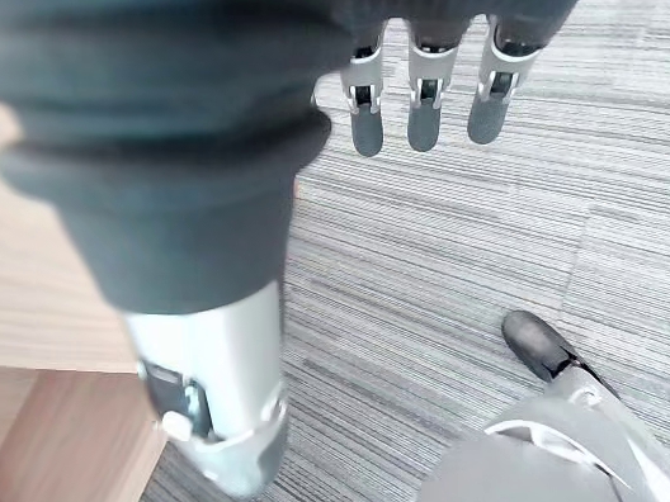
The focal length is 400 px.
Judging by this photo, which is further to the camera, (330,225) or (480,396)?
(330,225)

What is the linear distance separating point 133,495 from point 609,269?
0.80 meters

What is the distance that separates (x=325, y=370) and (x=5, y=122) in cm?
54.7

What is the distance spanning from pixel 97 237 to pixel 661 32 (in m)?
0.87

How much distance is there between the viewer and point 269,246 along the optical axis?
0.219 feet

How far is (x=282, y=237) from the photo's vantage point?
2.72 inches

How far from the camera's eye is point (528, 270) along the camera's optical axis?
0.59 m

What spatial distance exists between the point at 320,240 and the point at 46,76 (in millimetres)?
713

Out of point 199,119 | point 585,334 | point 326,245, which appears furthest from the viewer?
point 326,245

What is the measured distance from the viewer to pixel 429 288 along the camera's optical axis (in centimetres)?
64.1

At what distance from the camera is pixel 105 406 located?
648 millimetres

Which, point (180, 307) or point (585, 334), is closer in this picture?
point (180, 307)

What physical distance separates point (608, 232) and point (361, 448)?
0.48m

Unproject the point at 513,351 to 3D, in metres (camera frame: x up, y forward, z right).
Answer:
(-0.143, 0.564, 0.253)

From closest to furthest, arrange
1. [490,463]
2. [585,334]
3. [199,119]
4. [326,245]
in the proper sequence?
[199,119]
[490,463]
[585,334]
[326,245]

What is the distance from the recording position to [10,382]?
64.6 cm

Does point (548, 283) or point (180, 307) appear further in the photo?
point (548, 283)

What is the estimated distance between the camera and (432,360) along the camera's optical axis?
59.9cm

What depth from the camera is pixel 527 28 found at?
4.16 inches

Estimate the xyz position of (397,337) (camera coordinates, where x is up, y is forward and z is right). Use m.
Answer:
(-0.138, 0.631, 0.100)

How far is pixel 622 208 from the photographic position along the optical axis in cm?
57.1

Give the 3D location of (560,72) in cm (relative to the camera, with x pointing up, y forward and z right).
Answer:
(30.1, 68.0, 38.1)

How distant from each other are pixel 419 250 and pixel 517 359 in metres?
0.22
